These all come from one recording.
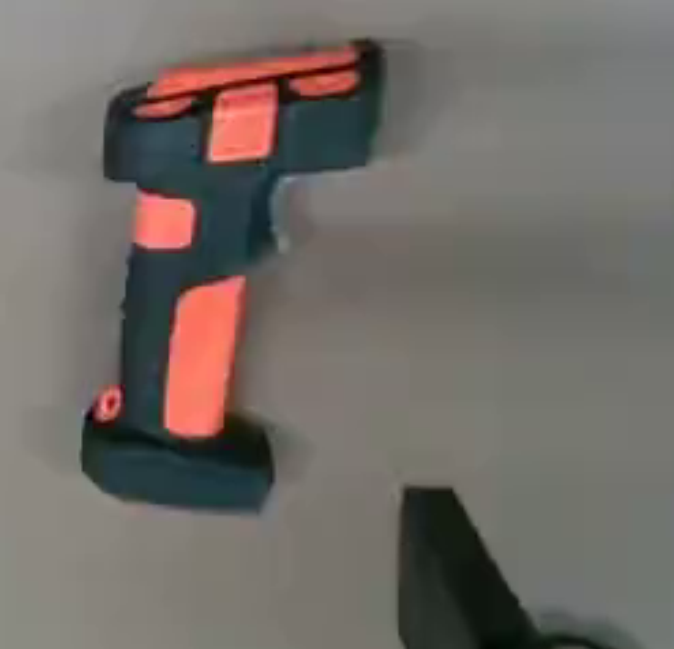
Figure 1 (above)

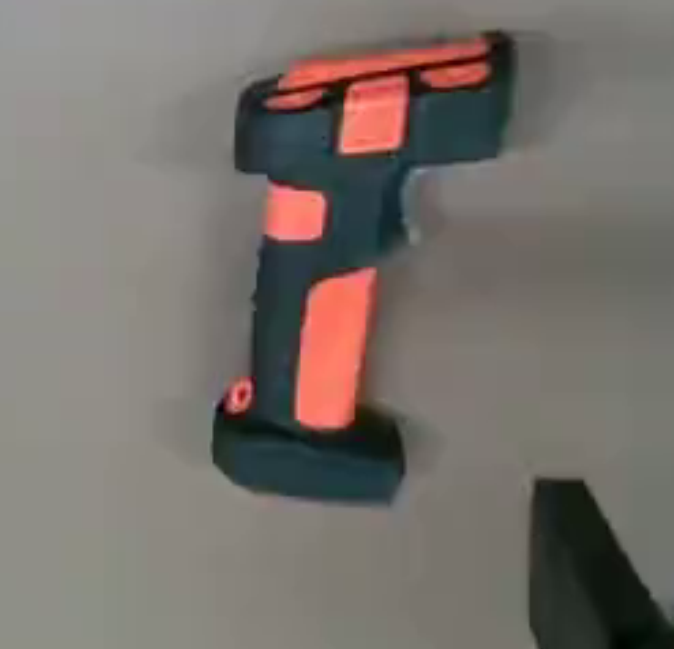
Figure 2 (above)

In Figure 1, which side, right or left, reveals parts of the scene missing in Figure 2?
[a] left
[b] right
[b]
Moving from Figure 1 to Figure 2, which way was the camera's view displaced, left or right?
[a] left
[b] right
[a]
